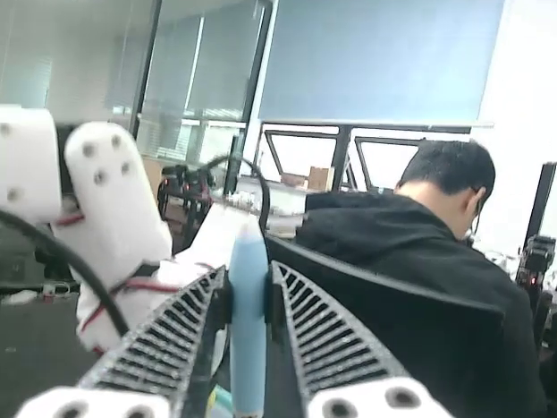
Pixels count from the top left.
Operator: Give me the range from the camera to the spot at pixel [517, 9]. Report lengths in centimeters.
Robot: 213.3
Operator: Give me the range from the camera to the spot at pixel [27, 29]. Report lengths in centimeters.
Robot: 269.6
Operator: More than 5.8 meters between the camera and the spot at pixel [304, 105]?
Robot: No
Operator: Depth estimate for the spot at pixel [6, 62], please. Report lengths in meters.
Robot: 2.654
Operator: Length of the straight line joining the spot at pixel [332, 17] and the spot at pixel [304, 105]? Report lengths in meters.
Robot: 0.658
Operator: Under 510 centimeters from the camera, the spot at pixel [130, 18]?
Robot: Yes
